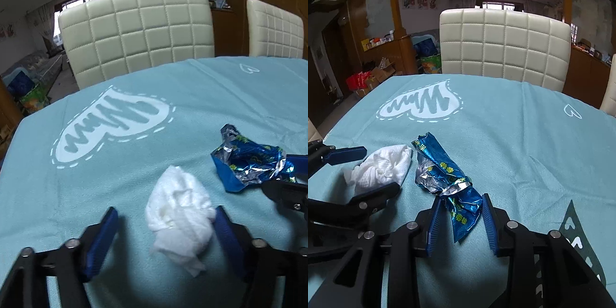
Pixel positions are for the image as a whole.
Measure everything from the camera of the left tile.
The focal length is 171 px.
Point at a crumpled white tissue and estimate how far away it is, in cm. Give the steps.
Location: (180, 212)
Edges: (145, 213), (212, 226)
Span in the image = √((212 - 145)² + (226 - 213)²) = 68 px
Physical span ≈ 4.4 cm
Depth = focal length × physical span / span in the image = 171 × 4.4 / 68 = 11.1 cm
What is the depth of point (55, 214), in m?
0.132
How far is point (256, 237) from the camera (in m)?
0.106
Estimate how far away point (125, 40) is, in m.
0.321
